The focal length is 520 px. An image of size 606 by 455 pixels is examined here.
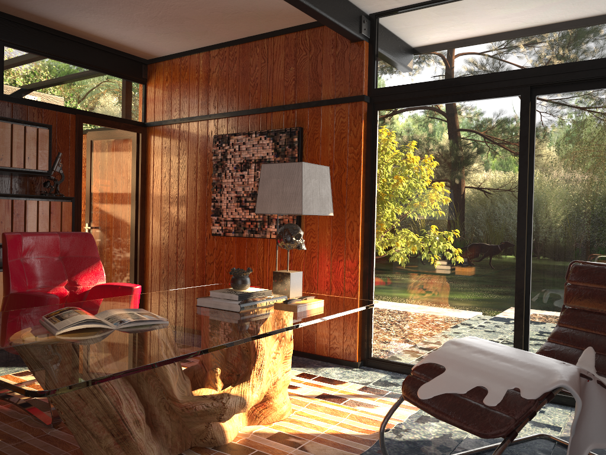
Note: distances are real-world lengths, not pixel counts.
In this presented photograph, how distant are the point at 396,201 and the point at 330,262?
0.67m

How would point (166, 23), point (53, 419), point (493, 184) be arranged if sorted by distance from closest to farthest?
point (53, 419) → point (493, 184) → point (166, 23)

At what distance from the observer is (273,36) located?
4.23 meters

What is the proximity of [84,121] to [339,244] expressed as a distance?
2499 mm

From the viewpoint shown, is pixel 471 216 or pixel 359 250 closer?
pixel 471 216

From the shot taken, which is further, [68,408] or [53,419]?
[53,419]

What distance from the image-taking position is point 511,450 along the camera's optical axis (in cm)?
248

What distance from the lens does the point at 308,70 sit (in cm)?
405

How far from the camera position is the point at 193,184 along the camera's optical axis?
4.75 metres

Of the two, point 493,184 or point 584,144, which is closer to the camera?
point 584,144

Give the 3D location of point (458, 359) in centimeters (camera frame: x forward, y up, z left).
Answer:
(218, -55, -65)

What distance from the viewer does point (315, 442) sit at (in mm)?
2516

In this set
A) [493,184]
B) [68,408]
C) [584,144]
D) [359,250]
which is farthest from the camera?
[359,250]

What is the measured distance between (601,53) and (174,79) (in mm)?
3481

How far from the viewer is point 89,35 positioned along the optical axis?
4438 mm

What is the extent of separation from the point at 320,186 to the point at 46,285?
1.78 metres

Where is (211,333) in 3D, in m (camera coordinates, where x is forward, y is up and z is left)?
(1.96, -0.39, 0.34)

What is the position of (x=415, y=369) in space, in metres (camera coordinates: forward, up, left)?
(2.25, -0.61, -0.48)

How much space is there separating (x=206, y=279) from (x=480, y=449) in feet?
9.35

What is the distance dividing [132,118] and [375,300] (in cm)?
292

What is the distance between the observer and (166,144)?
4.96 meters

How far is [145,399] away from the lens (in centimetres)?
220

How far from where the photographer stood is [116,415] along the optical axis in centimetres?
192
